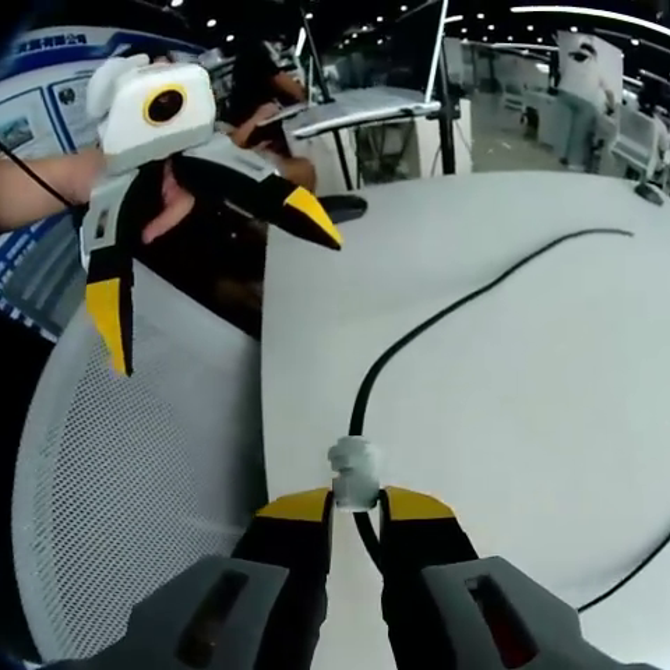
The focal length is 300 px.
Can you estimate how wide the gland actually is in millimetres? Format: JSON Answer: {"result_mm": 18}
